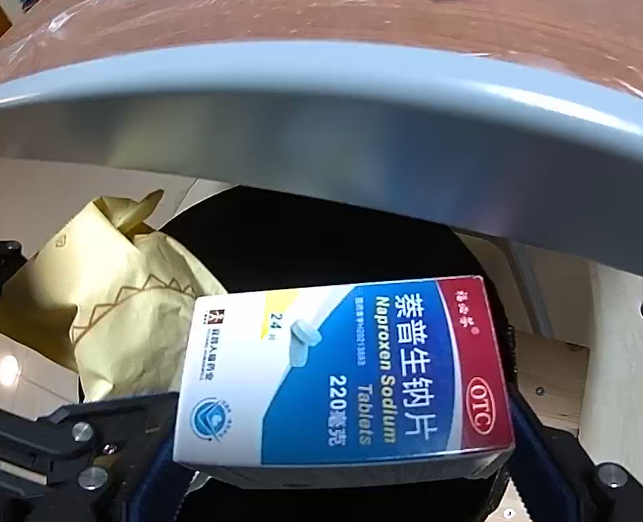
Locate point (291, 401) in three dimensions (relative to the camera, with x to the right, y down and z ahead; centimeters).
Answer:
(-0.7, 3.2, 9.2)

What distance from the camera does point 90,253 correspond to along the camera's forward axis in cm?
13.4

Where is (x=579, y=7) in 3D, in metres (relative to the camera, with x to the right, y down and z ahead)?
(0.079, -0.083, 0.095)

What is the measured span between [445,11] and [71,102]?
4.28 inches

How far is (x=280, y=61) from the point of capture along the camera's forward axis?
2.77 inches

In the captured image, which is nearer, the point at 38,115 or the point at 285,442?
the point at 285,442

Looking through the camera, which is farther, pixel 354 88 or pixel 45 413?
pixel 45 413

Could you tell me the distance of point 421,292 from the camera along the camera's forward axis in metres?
0.105

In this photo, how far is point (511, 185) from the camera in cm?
7.0

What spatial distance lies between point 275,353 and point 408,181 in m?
0.051

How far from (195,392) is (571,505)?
0.290ft

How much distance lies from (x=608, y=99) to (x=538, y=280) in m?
0.932

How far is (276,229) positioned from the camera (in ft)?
0.739

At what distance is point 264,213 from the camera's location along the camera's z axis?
232mm

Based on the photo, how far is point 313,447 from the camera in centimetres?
8.5

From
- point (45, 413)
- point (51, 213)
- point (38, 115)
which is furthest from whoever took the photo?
point (51, 213)

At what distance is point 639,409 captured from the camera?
2.162 ft

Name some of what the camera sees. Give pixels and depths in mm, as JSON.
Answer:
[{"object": "brown table", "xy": [610, 34], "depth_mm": 87}, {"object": "tablet box", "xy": [346, 373], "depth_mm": 95}]
